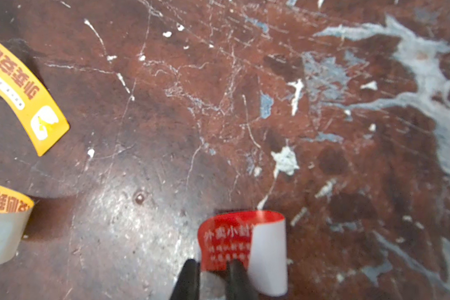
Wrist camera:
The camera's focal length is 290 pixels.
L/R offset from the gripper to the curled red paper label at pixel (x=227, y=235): Right 5 millimeters
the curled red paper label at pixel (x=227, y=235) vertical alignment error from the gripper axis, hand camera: Up 2 millimeters
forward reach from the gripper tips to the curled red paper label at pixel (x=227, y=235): 12 millimeters
